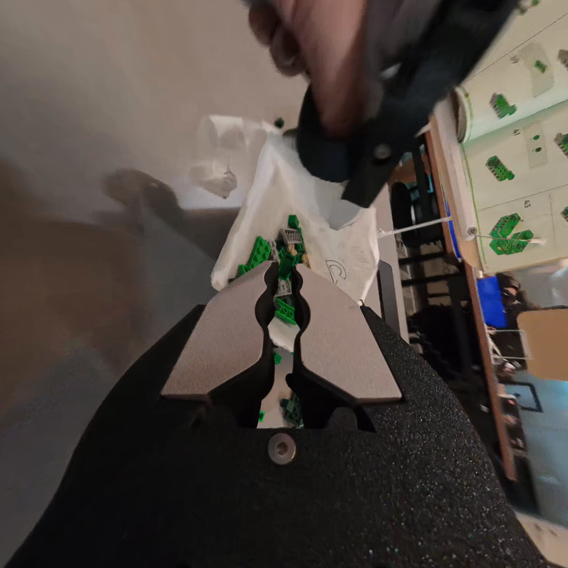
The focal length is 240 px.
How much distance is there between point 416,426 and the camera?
0.057m

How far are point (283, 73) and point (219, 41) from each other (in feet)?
0.725

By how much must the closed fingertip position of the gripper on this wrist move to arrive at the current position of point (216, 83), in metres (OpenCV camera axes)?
(-0.067, -0.189, 0.093)

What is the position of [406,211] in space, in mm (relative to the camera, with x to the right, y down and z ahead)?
(1113, -658, 2158)

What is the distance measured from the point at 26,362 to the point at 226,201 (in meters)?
0.171

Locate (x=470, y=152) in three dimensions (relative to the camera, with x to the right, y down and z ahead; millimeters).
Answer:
(259, -182, 331)

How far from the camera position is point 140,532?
0.128 ft

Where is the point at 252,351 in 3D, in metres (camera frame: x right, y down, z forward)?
(-0.010, 0.021, 0.075)

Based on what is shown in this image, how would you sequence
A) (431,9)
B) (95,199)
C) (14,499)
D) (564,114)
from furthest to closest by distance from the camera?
(564,114) → (95,199) → (14,499) → (431,9)

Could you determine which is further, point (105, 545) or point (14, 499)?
point (14, 499)

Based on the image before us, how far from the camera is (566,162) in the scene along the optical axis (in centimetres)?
30.4

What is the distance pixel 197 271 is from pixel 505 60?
410 millimetres

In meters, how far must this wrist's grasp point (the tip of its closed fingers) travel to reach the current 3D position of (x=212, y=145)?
0.104

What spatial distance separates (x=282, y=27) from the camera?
9.5 cm

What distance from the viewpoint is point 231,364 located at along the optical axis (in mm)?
71

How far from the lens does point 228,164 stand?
175mm

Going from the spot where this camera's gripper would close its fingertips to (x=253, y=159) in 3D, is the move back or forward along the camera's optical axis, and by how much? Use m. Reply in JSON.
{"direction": "forward", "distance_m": 0.068}

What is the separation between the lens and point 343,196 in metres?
0.124

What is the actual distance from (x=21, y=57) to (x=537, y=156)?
50.9cm

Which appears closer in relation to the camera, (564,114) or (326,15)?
(326,15)

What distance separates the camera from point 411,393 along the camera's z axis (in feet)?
0.210

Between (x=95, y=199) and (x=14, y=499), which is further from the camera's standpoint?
(x=95, y=199)

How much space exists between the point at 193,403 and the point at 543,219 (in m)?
0.479

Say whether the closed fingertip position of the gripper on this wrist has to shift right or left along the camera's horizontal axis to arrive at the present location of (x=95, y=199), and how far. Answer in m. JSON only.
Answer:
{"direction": "left", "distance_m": 0.114}

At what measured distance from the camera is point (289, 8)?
0.072 meters

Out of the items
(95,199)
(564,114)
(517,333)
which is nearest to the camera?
(95,199)

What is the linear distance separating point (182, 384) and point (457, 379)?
5.842ft
